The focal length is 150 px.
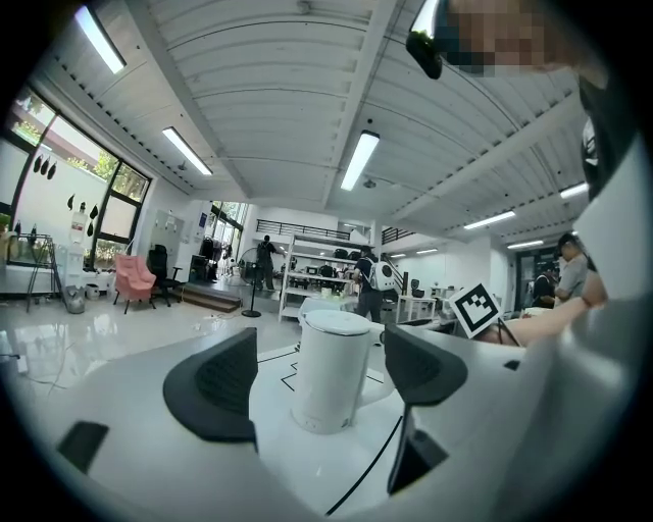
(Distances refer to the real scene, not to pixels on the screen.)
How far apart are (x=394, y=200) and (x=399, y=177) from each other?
2.747 feet

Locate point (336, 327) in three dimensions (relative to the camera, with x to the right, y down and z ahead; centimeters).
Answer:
(1.9, 11.7, 24.0)

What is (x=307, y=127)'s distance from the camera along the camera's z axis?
1620 mm

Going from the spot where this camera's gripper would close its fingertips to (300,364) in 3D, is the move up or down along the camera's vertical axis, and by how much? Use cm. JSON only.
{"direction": "down", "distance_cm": 15.3}

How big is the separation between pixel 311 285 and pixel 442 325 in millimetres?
4103

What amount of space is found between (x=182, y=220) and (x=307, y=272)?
3.33 metres

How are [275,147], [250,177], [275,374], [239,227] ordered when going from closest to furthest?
[275,374], [275,147], [250,177], [239,227]

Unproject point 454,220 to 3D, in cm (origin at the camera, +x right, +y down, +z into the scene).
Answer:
(346.9, -96.4, 333.3)

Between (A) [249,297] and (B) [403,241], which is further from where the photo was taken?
(B) [403,241]

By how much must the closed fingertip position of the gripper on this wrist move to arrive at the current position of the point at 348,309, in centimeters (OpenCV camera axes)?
(36.9, 77.6, 221.7)

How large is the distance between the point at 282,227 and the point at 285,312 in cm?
272.7

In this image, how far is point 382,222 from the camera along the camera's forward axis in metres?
3.90

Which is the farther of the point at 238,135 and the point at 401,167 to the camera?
the point at 401,167

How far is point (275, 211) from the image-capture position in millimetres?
4725

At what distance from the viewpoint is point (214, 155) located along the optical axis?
190.7 centimetres

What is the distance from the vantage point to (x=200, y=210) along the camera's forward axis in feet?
12.73

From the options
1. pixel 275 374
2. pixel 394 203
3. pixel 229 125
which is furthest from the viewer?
pixel 394 203

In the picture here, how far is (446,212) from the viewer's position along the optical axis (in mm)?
3064

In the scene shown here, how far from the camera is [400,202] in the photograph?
10.466ft

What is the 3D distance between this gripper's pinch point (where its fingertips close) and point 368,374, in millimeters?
492

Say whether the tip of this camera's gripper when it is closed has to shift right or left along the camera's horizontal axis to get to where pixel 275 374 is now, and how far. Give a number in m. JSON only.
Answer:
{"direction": "left", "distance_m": 0.155}

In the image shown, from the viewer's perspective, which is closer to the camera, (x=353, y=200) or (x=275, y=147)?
(x=275, y=147)

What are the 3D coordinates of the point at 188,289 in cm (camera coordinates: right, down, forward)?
(-315.4, 75.1, 284.5)

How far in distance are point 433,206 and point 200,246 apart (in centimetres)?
652.3

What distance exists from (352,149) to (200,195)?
13.281 feet

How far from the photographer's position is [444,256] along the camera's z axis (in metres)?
4.35

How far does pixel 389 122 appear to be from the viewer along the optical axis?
4.489ft
